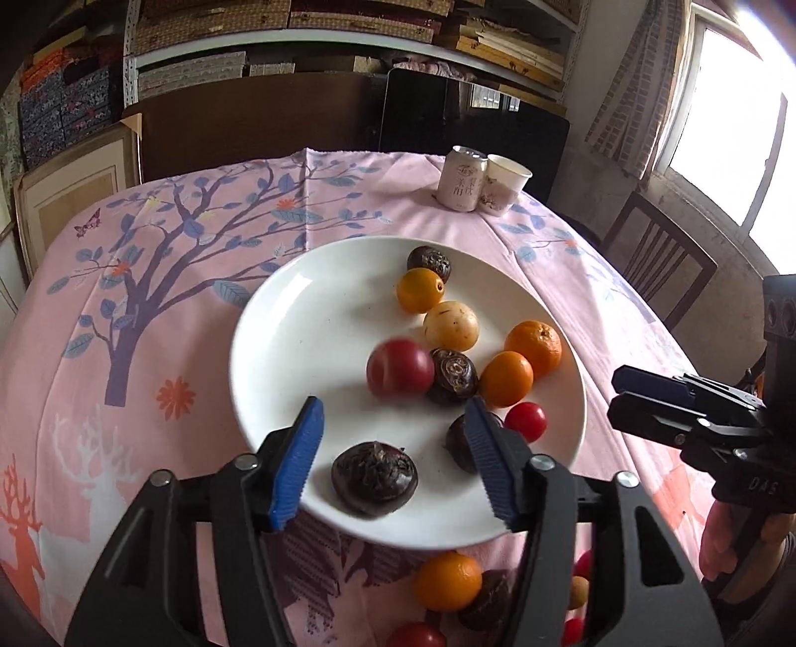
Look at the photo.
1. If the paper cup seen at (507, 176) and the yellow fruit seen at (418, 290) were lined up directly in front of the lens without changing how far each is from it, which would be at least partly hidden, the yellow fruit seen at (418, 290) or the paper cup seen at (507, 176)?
the paper cup
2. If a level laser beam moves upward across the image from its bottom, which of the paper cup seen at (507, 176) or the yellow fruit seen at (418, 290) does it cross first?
the yellow fruit
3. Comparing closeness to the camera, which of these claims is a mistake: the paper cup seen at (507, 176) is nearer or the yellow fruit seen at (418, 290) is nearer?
the paper cup is nearer
